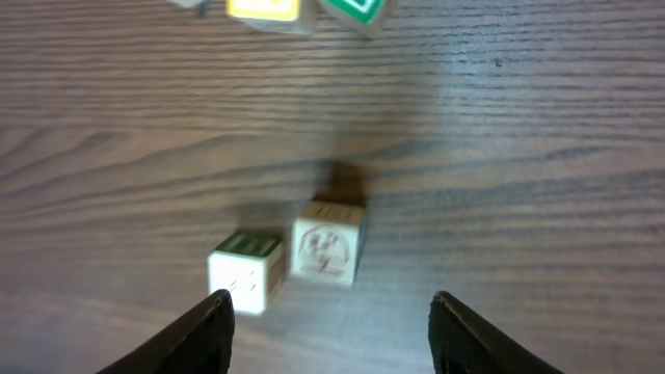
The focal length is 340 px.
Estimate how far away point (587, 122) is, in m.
0.147
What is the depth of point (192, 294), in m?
0.215
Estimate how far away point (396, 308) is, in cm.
18.7
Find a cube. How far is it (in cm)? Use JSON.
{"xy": [275, 16], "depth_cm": 13.6}
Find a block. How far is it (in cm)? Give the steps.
Location: (245, 260)
Edge pixels: (246, 234), (246, 313)
Size in pixels = 313 - 234 = 79 px
True size ≈ 4.2 cm
Distance from the camera = focal length * true size / size in pixels = 340 * 4.2 / 79 = 18.1 cm
